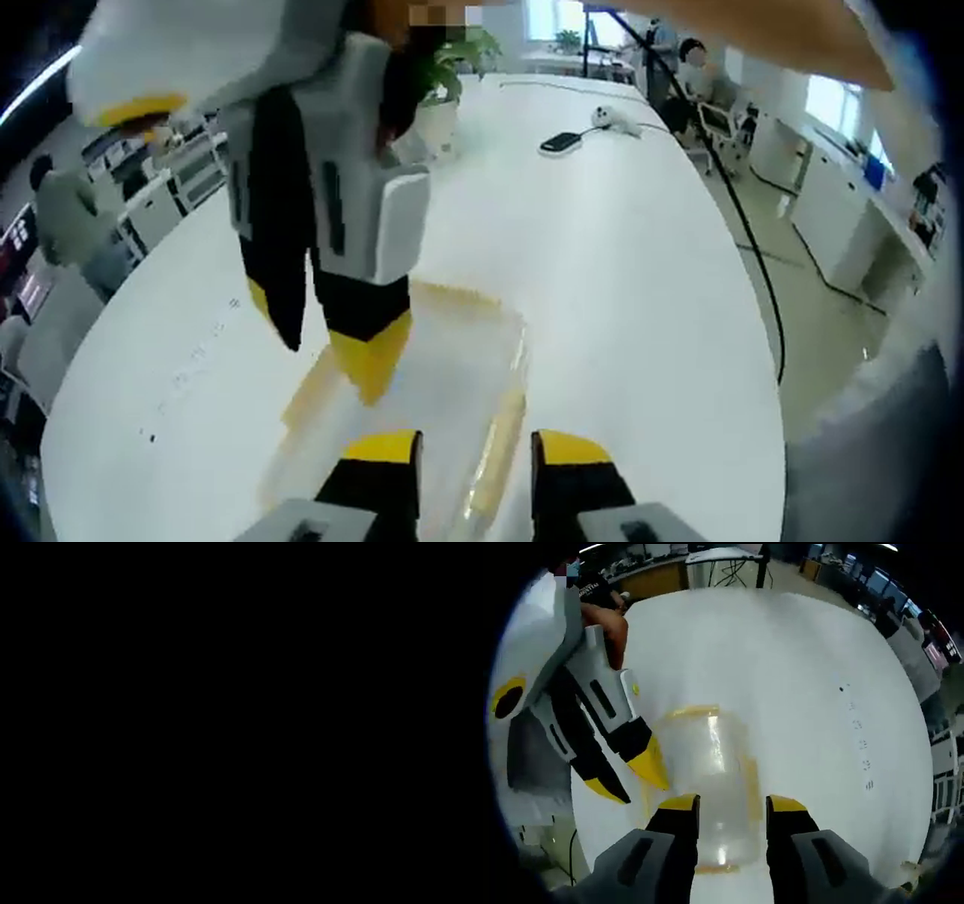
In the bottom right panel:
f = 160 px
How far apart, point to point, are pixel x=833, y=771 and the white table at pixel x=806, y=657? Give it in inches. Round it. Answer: 9 in
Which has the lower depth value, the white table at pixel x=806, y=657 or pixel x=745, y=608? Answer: the white table at pixel x=806, y=657
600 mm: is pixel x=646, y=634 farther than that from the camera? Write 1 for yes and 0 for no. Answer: 0
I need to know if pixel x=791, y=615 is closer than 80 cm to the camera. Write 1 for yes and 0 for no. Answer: 1
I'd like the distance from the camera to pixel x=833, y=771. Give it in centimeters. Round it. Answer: 22 cm
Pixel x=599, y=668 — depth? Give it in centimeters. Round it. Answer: 6 cm
